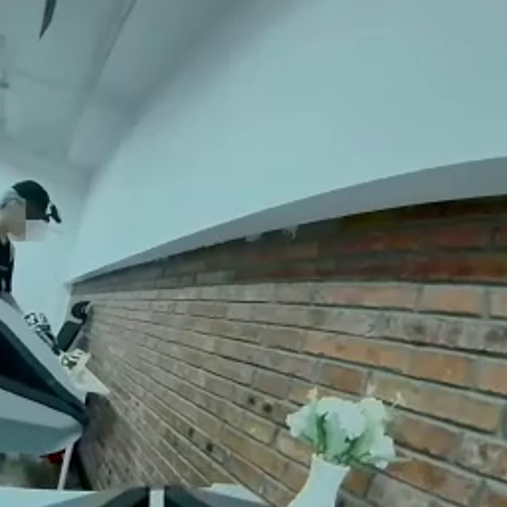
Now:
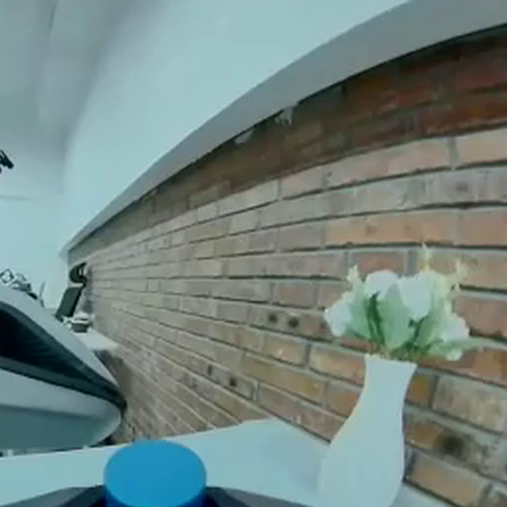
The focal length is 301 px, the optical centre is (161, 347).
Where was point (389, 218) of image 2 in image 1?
[356, 341]
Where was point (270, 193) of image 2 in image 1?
[266, 293]
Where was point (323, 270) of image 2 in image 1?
[298, 371]
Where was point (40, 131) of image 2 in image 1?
[67, 166]
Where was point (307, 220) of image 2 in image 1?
[292, 326]
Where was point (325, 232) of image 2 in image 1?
[305, 339]
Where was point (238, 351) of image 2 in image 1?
[218, 421]
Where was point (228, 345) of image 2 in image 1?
[210, 414]
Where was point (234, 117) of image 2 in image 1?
[247, 225]
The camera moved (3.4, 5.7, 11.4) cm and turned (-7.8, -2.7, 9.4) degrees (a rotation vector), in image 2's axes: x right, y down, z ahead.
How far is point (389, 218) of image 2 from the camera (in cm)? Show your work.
Same point in image 1: (356, 341)
Lens distortion: too large to triangulate
Depth by eye ≈ 39.3 cm
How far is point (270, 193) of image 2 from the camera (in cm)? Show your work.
Same point in image 1: (266, 293)
Lens distortion: too large to triangulate
Depth by eye ≈ 63.1 cm
